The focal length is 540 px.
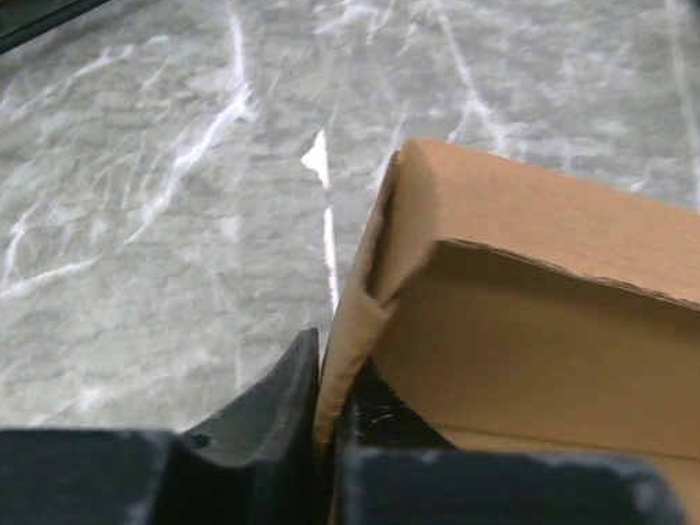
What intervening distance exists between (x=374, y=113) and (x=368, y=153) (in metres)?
0.022

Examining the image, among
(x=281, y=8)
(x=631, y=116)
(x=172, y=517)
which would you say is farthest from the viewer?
(x=631, y=116)

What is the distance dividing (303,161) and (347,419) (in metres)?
0.152

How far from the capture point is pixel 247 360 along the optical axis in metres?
0.183

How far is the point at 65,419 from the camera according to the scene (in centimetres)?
16.2

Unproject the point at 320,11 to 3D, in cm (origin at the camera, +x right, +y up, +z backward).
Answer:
(-1.4, 12.0, -26.2)

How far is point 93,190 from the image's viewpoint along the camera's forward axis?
195 mm

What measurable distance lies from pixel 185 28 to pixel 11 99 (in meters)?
0.077

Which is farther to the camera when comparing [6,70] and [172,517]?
[6,70]

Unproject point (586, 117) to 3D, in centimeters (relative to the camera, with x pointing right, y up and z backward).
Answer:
(12.1, 7.4, -27.6)

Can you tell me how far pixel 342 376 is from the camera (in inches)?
3.90

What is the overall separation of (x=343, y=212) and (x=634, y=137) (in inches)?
6.63

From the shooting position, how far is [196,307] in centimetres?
18.6

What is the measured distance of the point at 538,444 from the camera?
184mm

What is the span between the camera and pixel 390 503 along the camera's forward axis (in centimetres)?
3.2

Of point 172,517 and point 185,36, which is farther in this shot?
point 185,36

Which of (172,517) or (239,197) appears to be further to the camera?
(239,197)

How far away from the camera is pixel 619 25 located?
0.316m

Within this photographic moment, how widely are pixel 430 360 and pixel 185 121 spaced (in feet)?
0.446

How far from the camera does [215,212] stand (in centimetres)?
20.3

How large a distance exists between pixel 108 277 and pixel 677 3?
370 millimetres

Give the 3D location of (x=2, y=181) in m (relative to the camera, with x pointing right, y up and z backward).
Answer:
(-0.122, 0.028, -0.189)

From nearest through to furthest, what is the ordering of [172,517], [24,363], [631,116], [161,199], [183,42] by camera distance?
[172,517]
[24,363]
[161,199]
[183,42]
[631,116]
